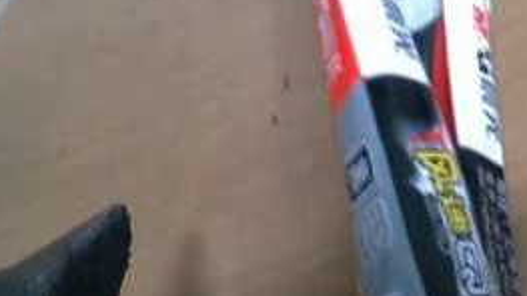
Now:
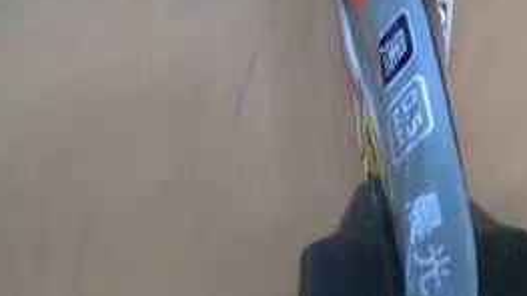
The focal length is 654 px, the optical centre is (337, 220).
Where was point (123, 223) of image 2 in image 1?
[162, 225]
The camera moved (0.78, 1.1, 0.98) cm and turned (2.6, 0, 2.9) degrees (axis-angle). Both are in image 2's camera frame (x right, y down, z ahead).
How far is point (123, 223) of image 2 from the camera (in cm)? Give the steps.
Match in image 1: (162, 225)
Lens distortion: small
Corrected for the turn = (162, 225) rotated by (-2.6, 0, -2.9) degrees = (163, 264)
Shift in y = 264 - 223 = 41 px
Pixels from centre = 264 - 220 = 44 px
Depth = (focal length * move down - pixels from centre * move ahead) / shift = (654 * 1.1 - 44 * 0.98) / 41 = (719.4 - 43.12) / 41 = 676.28 / 41 = 16.5 cm
